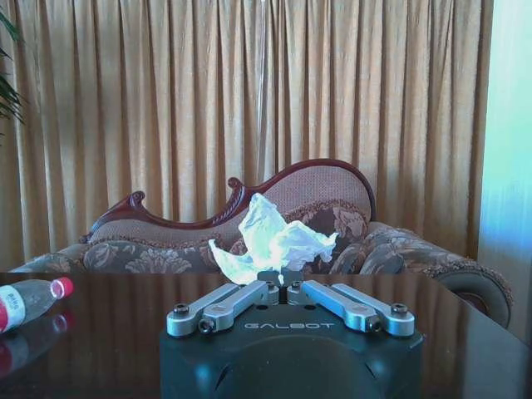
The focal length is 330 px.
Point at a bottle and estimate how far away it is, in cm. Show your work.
Location: (25, 299)
Endpoints: (25, 280), (39, 316)
Size in pixels = √((39 - 25)² + (316 - 280)²) = 39 px
Real size ≈ 5.9 cm
Distance = focal length × real size / size in pixels = 330 × 5.9 / 39 = 49.9 cm
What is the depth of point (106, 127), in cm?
237.2
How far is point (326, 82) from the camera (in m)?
2.364
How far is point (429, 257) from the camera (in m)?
1.129
